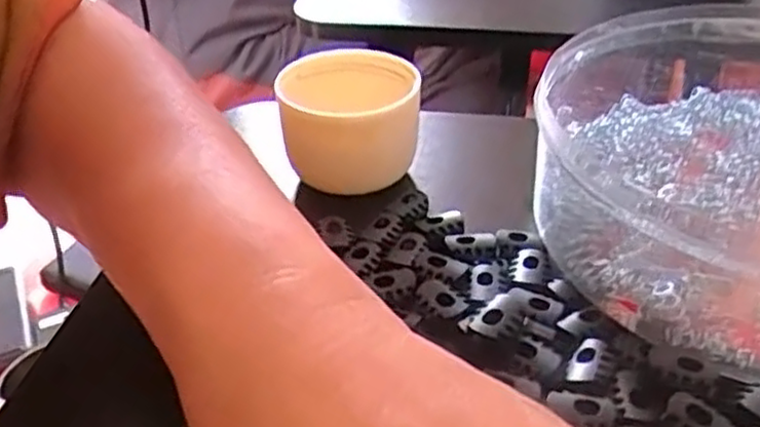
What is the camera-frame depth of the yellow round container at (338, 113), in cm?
35.6
